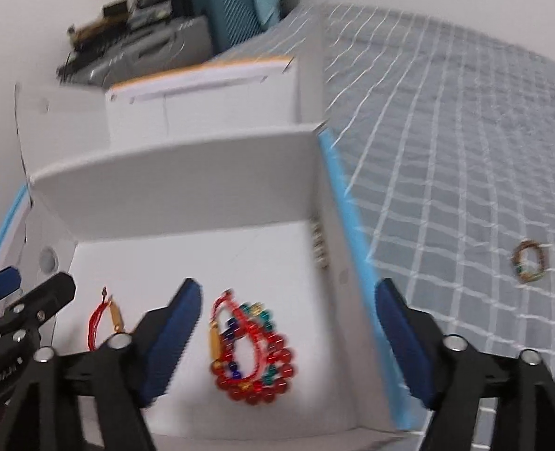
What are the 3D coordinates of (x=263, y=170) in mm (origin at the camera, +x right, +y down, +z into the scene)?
(-13, -50, 261)

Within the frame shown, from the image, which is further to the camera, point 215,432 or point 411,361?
point 215,432

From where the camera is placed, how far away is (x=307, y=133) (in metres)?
0.233

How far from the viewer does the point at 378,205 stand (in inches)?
12.76

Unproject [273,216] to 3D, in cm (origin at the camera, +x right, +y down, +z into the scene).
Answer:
(-0.4, -1.0, 30.9)

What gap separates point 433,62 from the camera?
630 millimetres

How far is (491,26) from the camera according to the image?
637 mm

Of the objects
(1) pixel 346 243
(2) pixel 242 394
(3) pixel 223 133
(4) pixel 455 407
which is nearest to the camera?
(4) pixel 455 407

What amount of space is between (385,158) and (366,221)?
12.6 centimetres

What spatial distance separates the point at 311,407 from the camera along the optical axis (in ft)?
0.652

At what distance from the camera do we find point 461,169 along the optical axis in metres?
0.353

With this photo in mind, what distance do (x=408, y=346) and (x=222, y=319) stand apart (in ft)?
0.667

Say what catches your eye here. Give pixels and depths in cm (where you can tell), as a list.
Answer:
- grey checked bedspread [494,139]: 41.2 cm
- small beaded bracelet [529,261]
- open white cardboard box [199,196]: 28.2 cm

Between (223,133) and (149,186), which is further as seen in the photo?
(149,186)

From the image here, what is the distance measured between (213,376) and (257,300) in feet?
0.272

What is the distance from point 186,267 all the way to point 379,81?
0.562m

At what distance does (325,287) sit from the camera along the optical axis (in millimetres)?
266

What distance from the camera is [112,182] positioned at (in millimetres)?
257
